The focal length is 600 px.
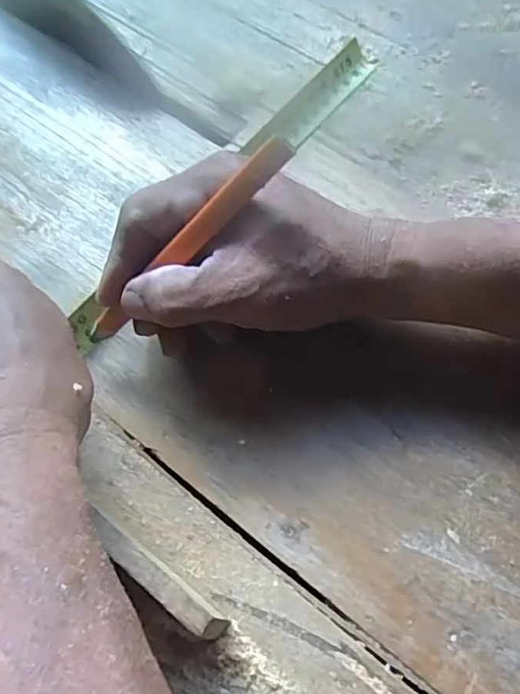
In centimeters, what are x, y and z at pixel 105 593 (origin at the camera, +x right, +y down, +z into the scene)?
(-3.7, 6.0, 14.3)

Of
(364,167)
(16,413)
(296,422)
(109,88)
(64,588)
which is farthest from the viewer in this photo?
(109,88)

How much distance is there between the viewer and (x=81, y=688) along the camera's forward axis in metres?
0.121

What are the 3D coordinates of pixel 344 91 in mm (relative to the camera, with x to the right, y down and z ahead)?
(53, -159, 382)

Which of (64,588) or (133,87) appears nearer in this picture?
(64,588)

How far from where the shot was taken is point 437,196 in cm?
34.6

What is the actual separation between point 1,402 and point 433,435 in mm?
193

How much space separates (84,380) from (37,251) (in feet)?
0.515

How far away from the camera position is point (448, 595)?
25.5 cm

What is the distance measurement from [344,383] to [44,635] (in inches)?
7.70

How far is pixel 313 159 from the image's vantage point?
363mm

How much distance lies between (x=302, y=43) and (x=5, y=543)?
0.371 m

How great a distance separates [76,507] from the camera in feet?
0.529

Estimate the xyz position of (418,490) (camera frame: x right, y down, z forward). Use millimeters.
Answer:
(73, 66, 274)

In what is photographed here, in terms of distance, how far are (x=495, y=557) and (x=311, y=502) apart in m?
0.083

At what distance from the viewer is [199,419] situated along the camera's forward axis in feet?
0.958

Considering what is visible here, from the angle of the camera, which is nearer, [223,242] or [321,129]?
[223,242]

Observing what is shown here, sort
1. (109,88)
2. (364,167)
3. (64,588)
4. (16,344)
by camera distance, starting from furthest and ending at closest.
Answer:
(109,88) → (364,167) → (16,344) → (64,588)

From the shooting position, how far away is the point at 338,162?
1.182 feet

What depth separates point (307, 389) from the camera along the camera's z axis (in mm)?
295

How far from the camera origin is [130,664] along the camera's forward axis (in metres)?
0.130

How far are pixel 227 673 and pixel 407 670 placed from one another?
0.244 feet

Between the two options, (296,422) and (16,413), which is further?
(296,422)
